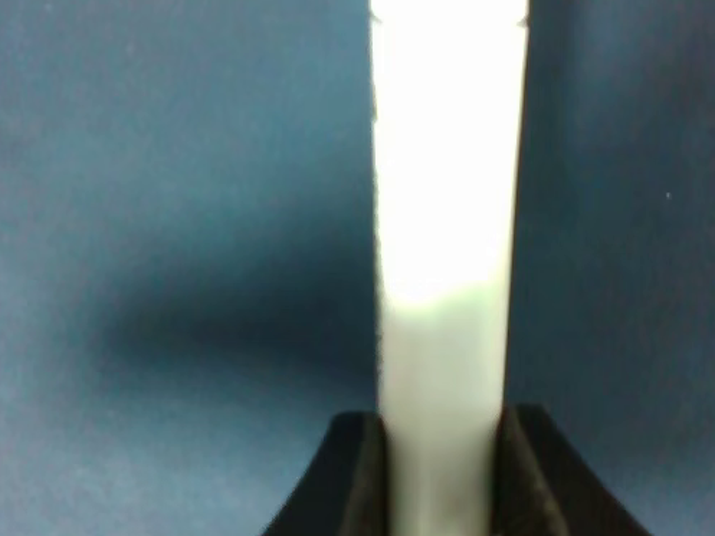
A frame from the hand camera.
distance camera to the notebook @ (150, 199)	5.8 in
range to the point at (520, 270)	5.9 in
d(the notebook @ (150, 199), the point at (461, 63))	2.9 in
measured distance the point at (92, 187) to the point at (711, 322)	4.2 in
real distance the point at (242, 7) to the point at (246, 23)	0.1 in
